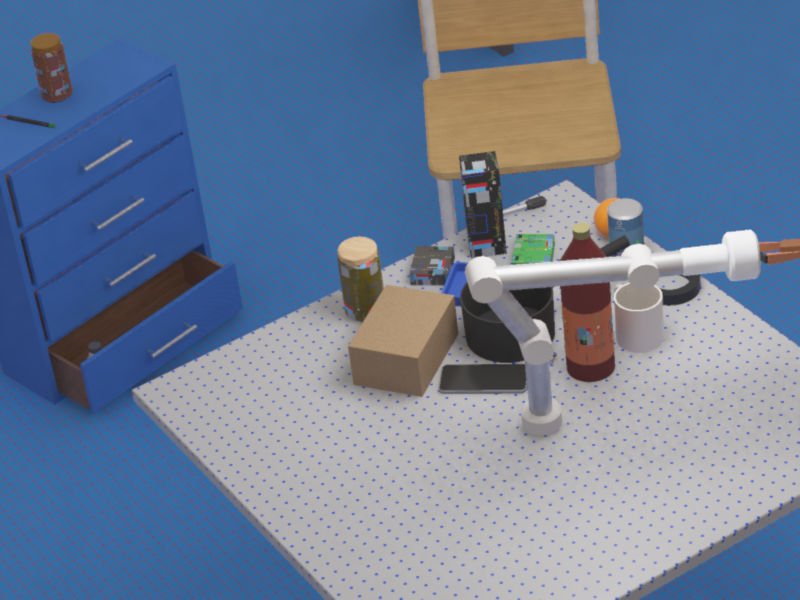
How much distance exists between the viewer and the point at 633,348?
4.369 meters

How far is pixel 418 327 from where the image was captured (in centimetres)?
434.9

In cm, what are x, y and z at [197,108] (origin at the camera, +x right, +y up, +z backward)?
(-55.7, 52.7, -666.3)

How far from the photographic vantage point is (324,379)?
4405 millimetres

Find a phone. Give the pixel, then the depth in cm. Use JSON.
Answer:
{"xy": [483, 379], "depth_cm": 434.6}

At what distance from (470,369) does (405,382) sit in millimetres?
127

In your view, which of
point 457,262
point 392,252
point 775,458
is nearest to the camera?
point 775,458

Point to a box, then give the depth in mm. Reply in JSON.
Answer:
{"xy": [533, 248], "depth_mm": 4609}

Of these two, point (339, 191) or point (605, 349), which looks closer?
point (605, 349)

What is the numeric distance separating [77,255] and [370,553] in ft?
5.763

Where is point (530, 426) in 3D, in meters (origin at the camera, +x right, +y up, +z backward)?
(0.227, -0.220, -4.212)

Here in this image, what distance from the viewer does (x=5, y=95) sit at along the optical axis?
6.819m

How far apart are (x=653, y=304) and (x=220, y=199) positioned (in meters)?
2.140

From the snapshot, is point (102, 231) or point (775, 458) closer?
point (775, 458)

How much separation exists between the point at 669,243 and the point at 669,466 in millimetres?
1890

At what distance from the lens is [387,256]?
6.034 meters

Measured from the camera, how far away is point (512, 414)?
14.024ft

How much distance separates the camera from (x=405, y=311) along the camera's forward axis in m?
4.390

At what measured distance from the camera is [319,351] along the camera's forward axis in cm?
447.1
